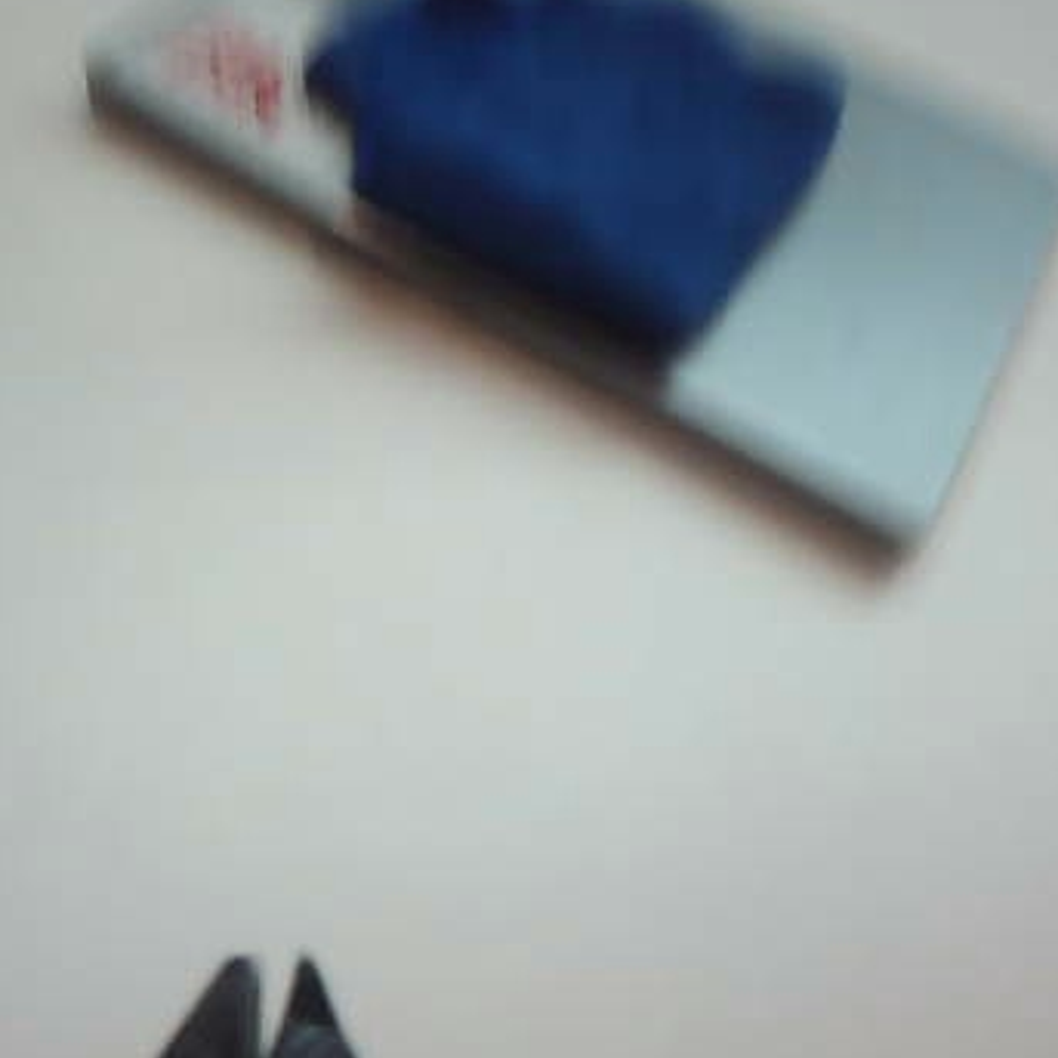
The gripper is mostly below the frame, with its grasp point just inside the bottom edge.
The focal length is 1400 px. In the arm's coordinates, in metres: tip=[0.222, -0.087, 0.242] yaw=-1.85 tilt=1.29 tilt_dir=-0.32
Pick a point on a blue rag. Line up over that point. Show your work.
Blue rag: at (578, 128)
Going straight down, the gripper lands: below the image
Offset right in the image ≈ 0.089 m
Offset up in the image ≈ 0.389 m
Image right, in the arm's axes = (cos(yaw), sin(yaw)) = (cos(-1.85), sin(-1.85)) = (-0.276, -0.961)
Image up, in the arm's axes = (-sin(yaw), cos(yaw)) = (0.961, -0.276)
Move = offset right × image right + offset up × image up = 0.089 × (-0.276, -0.961) + 0.389 × (0.961, -0.276) = (0.349, -0.193) m
Goal = tip + move = (0.222, -0.087) + (0.349, -0.193) = (0.571, -0.280) m
Distance to move = √(0.349² + (-0.193)²) = 0.399 m
Lined up before moving (within 0.02 m)? 0.399 ≥ 0.02, so no
